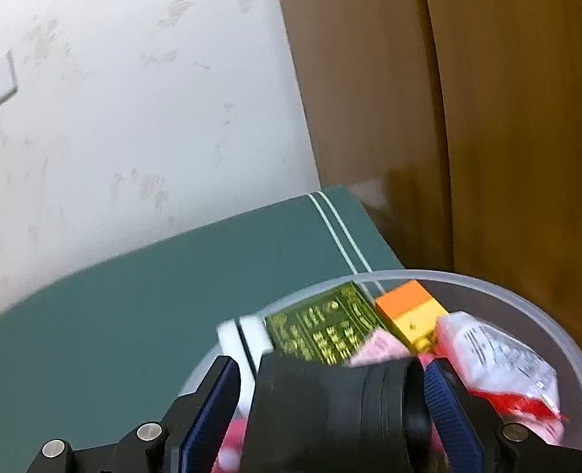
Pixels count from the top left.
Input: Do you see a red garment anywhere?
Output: No.
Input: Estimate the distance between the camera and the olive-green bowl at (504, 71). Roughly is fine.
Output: No olive-green bowl in view, so I can't say.
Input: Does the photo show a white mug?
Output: No.
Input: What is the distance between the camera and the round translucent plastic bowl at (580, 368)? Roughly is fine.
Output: 12 cm.
